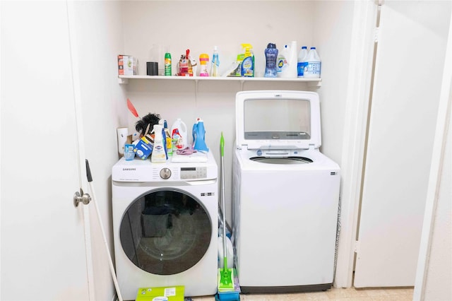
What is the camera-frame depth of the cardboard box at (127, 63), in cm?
219.1
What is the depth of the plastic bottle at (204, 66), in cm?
233.6
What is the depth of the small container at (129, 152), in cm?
200.6
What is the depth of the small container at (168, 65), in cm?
228.7
